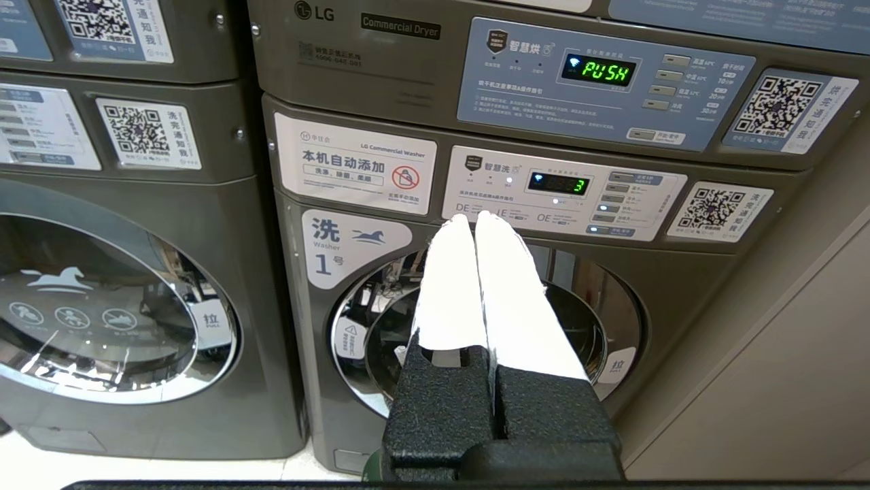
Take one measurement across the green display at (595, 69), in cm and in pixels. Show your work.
Actual size ≈ 7.0 cm
Edges: (564, 65), (633, 75)
Size in the image = √((633 − 564)² + (75 − 65)²) = 70 px
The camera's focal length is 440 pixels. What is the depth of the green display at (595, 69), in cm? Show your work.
Depth = focal length × actual size ÷ size in the image = 440 × 7.0 ÷ 70 = 44.0 cm
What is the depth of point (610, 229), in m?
0.57
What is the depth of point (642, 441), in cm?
97.1
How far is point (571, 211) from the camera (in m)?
0.55
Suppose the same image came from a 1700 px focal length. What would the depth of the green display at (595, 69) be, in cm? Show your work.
Depth = focal length × actual size ÷ size in the image = 1700 × 7.0 ÷ 70 = 170.0 cm
